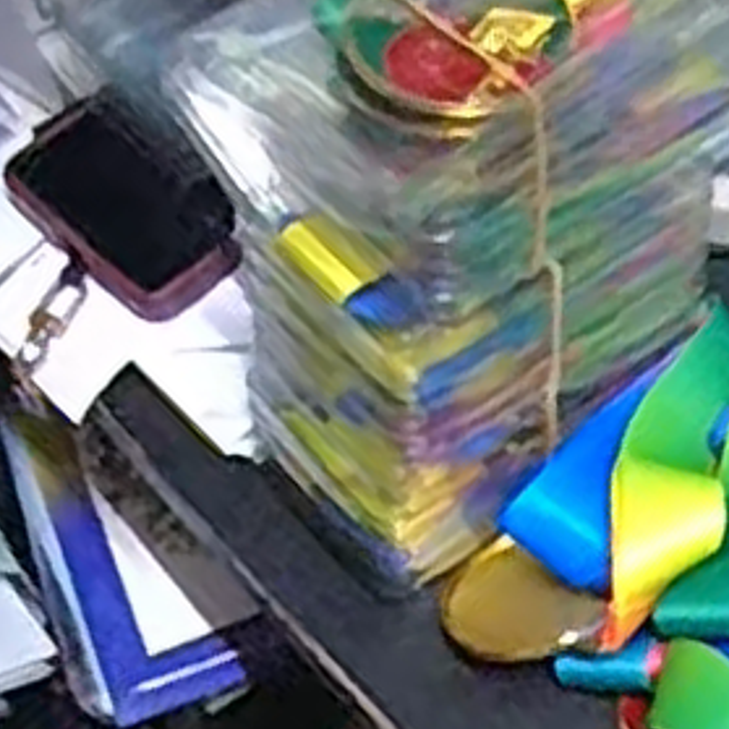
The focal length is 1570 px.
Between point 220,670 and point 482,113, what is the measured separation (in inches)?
11.33

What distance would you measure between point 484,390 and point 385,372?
1.20 inches

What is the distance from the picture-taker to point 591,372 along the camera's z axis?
393mm

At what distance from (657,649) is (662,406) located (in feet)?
0.219

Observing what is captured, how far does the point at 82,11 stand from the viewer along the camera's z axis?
519mm

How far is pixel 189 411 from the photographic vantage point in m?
0.456

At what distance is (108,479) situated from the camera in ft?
2.001

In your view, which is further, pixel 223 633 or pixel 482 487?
pixel 223 633

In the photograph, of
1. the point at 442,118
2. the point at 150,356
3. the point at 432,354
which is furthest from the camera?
the point at 150,356

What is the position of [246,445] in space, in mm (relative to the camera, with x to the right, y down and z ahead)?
(-33, 23, 446)

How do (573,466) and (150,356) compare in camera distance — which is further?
(150,356)

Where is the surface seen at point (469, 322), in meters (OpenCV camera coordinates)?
(0.024, -0.009, 0.354)

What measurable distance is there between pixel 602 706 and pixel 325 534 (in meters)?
0.091

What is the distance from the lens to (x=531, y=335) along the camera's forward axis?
368mm

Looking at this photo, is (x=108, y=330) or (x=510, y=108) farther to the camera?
(x=108, y=330)

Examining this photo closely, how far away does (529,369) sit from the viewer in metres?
0.376

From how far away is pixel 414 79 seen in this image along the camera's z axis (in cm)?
32.6

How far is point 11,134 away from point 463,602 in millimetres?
237

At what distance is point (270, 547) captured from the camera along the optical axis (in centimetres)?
43.6

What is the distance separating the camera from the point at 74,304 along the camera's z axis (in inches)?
19.44

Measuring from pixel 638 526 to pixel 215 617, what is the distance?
24.7 cm

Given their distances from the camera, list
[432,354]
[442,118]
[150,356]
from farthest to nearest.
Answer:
[150,356] > [432,354] > [442,118]

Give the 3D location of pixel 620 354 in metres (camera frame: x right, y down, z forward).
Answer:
(0.065, -0.003, 0.396)
